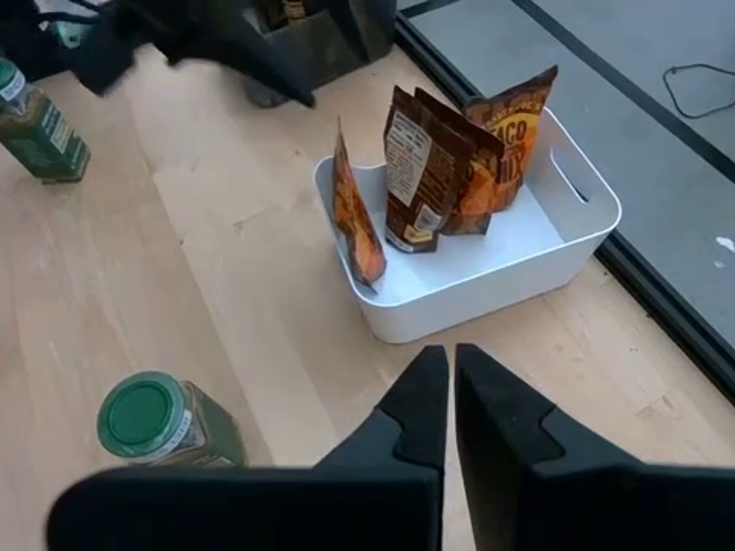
How far back from the lens is the point at (150, 80)? -> 571 mm.
Any idea how far the point at (446, 377) is from the point at (723, 394)? -> 357 mm.
How far away from the viewer does the point at (604, 345) sit? -> 367 mm.
Compute the depth of the point at (481, 339) in camera coordinates. -> 379 mm.
Which lies at the greater depth: the point at (446, 377) or the point at (723, 394)? -> The point at (723, 394).
i need the depth for the point at (680, 126) -> 1602 mm.
Could you estimate how far the point at (274, 332) is from the camera? -> 397 mm.
